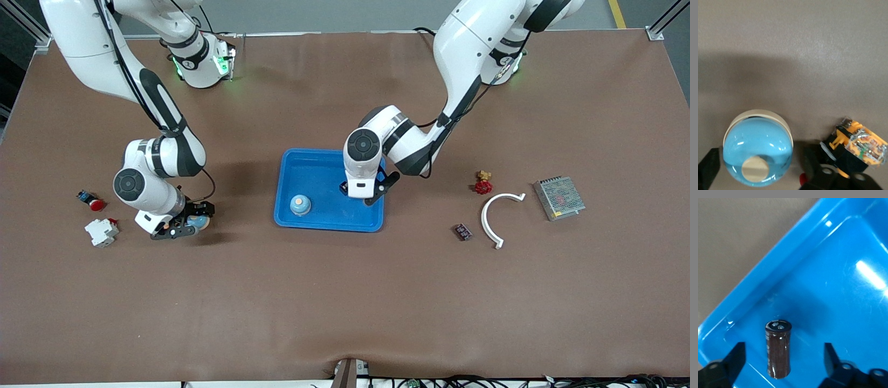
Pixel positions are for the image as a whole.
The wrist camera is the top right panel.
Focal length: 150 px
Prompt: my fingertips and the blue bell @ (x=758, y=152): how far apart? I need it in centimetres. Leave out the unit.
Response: 6.3

